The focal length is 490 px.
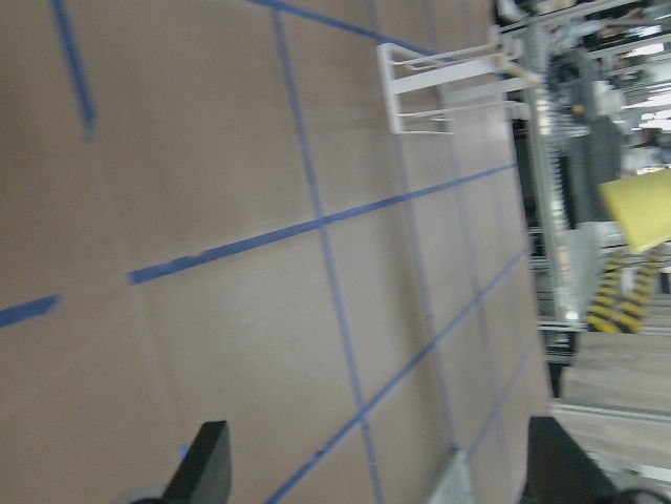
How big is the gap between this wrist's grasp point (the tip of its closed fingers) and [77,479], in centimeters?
27.2

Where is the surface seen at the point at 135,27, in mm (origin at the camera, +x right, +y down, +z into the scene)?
(-166, -185, 396)

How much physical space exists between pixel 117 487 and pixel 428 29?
945 mm

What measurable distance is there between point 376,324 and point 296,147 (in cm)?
29.1

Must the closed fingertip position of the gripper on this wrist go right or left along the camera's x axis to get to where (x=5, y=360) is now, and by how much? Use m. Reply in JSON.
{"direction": "left", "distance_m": 0.217}

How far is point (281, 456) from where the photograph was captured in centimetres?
51.2

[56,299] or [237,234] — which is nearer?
[56,299]

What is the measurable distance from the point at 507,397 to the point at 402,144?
29.38 inches

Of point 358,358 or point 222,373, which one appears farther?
point 358,358

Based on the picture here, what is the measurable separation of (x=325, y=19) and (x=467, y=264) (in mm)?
625

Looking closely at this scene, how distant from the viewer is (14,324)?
0.994 ft

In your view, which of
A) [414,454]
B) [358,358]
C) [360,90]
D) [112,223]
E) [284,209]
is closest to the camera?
[112,223]

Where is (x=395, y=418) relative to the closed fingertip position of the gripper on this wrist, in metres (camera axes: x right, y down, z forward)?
(0.076, 0.195, 0.587)

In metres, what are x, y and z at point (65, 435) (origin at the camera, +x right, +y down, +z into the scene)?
(-0.183, 0.121, 0.325)

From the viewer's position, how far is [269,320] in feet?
1.685

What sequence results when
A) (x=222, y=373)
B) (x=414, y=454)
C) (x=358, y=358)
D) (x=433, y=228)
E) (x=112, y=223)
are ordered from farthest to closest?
1. (x=433, y=228)
2. (x=414, y=454)
3. (x=358, y=358)
4. (x=222, y=373)
5. (x=112, y=223)

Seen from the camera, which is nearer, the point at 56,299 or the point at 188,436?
the point at 56,299

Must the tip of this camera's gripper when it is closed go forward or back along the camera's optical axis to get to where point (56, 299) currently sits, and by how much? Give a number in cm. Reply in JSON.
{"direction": "forward", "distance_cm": 16.6}

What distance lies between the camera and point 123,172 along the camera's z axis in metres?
0.377

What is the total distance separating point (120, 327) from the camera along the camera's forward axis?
365 millimetres

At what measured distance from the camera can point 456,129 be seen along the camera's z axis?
1.039m

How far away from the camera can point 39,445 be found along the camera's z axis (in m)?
0.310

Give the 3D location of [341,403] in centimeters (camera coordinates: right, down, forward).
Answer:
(0.4, 19.1, 62.1)

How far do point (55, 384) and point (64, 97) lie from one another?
0.198 metres

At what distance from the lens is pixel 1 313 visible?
0.975 feet

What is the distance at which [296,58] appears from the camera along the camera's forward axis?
0.591m

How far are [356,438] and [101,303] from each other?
41.1 cm
